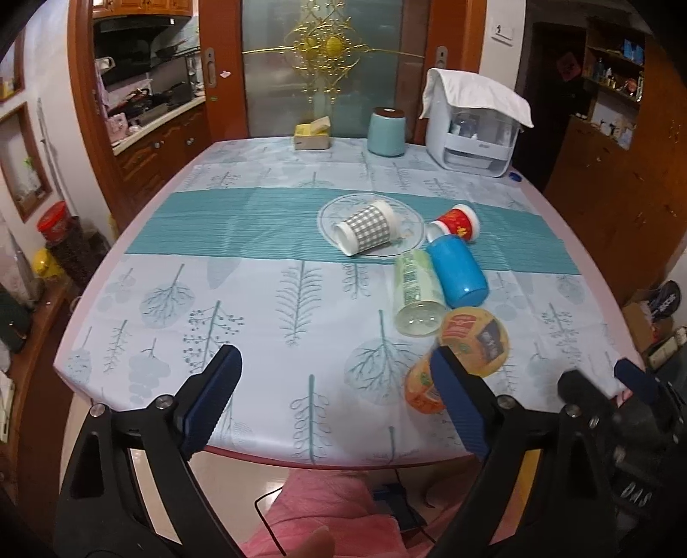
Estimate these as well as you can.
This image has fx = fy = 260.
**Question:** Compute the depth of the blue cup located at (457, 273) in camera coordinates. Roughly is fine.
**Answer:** 36 centimeters

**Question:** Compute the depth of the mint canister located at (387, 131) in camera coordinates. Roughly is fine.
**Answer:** 72 centimeters

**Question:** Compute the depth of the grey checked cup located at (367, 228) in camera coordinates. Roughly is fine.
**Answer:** 42 centimeters

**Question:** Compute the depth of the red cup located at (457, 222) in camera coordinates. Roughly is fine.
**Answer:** 44 centimeters

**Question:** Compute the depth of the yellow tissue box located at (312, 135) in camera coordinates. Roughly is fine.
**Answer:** 76 centimeters

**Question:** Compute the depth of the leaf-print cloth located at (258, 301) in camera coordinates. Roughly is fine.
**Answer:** 38 centimeters

